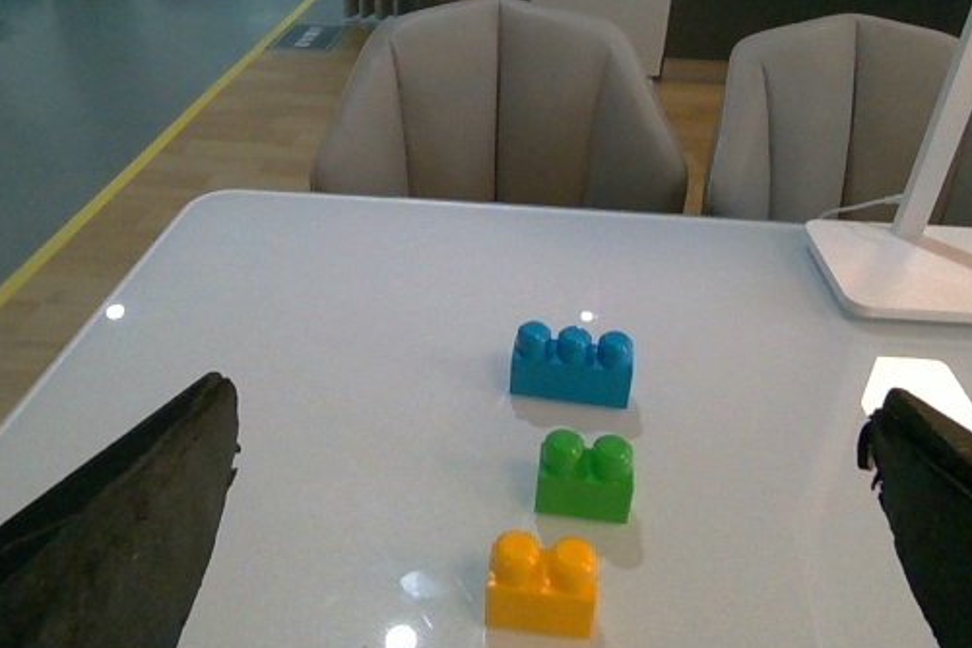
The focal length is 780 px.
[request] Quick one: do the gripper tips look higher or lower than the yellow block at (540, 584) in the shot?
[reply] higher
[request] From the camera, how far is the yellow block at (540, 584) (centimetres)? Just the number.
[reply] 43.0
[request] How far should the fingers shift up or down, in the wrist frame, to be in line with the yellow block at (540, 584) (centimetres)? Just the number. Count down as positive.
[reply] 31.0
